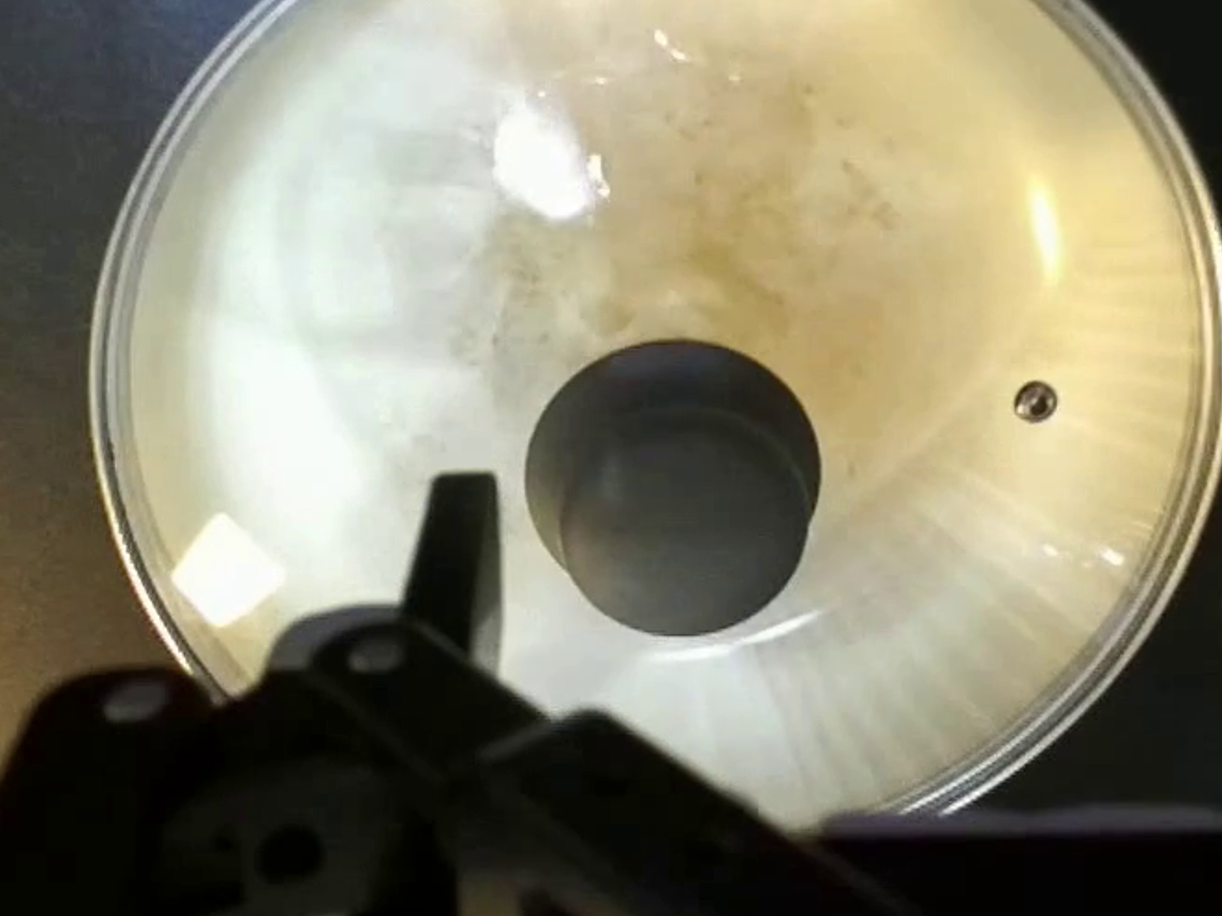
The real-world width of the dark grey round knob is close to 6.0 centimeters.
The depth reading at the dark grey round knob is 27.2 centimeters.
